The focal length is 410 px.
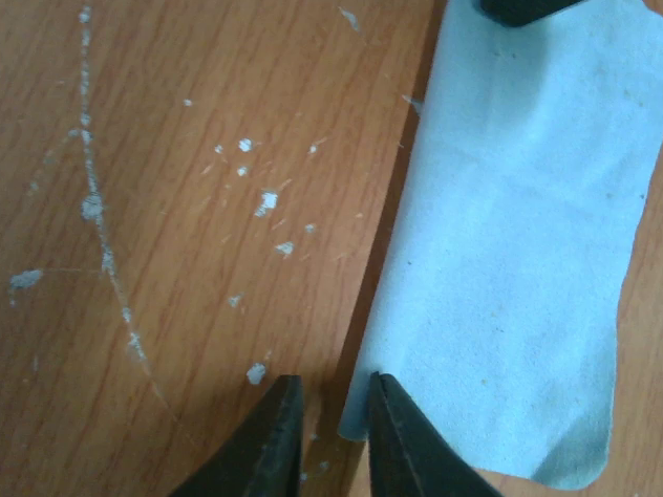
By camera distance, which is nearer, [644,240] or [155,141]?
[155,141]

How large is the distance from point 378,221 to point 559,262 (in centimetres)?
5.1

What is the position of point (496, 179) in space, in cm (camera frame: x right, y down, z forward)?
(4.4, -1.8, 10.9)

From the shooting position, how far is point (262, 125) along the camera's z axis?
102mm

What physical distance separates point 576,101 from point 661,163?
0.033 meters

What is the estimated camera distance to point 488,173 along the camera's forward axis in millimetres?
109

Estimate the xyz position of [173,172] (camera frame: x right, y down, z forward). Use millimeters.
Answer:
(-38, -18, 98)

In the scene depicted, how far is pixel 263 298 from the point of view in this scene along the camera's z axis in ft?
0.324

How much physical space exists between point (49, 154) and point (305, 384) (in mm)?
80

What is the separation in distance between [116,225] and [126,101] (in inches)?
1.19

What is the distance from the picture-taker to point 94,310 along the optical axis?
92mm

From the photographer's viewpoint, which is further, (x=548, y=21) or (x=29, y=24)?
(x=548, y=21)

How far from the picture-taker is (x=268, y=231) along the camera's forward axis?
0.100 m

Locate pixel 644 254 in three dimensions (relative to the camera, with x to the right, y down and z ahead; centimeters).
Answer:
(9.0, 0.2, 11.7)

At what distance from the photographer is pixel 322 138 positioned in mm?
105

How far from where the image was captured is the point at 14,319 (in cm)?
8.9

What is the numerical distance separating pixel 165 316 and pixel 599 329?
0.372ft

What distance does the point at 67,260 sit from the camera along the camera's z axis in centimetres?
9.2

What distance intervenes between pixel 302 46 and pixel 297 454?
3.87 inches

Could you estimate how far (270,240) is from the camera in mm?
100
